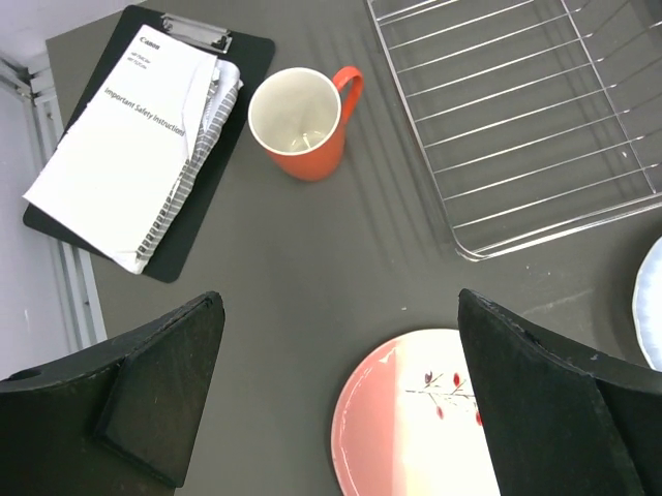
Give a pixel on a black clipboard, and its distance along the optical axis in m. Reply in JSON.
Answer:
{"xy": [197, 219], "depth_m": 0.453}

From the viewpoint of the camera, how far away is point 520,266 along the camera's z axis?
403mm

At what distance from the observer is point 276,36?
0.484 meters

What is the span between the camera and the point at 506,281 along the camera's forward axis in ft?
1.320

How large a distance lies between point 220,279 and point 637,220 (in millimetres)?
431

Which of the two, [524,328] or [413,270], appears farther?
[413,270]

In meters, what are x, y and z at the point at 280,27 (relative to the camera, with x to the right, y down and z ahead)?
(-0.067, -0.268, 0.485)

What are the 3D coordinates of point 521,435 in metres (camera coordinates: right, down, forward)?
(0.044, 0.045, 0.095)

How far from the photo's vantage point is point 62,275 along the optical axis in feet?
1.609

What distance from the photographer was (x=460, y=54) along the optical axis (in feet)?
1.480

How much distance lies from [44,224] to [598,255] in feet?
1.998

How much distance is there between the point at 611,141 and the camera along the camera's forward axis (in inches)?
16.31

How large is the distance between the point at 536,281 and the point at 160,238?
0.398m

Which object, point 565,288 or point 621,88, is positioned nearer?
point 565,288

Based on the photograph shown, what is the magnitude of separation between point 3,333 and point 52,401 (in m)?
0.472

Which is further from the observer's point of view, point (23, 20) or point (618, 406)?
point (23, 20)

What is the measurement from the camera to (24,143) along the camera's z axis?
20.75 inches

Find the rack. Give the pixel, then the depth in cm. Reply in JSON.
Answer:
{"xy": [528, 114], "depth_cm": 42.9}

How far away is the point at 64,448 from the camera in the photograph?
0.066m
